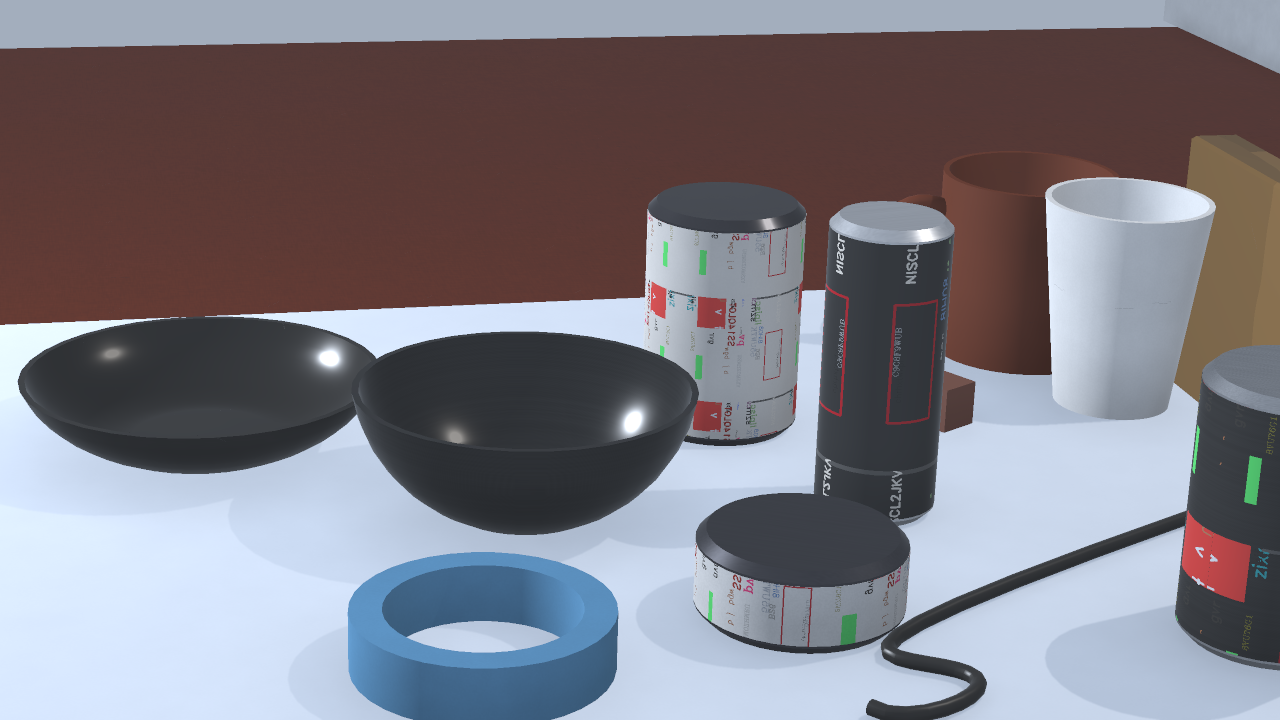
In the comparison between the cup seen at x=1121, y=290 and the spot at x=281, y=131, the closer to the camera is the cup seen at x=1121, y=290.
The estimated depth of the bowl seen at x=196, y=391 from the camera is 1172 mm.
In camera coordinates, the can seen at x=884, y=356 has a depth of 1028 mm.
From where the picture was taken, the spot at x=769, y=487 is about 1098 mm away.
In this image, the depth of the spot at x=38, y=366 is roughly 1126 mm.
